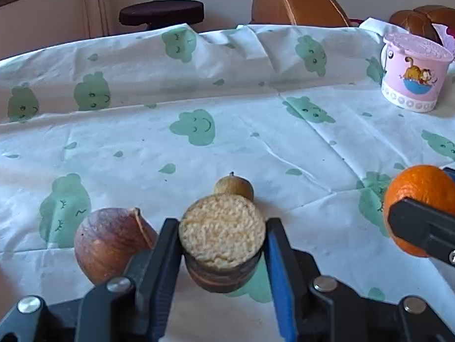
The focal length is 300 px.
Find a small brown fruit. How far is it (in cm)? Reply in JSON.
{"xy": [231, 183], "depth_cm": 19.9}
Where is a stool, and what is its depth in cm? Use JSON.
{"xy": [157, 14], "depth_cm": 179.4}
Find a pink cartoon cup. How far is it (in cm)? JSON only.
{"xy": [416, 63], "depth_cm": 30.6}
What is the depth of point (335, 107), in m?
0.338
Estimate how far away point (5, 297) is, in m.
0.136
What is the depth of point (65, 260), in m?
0.165
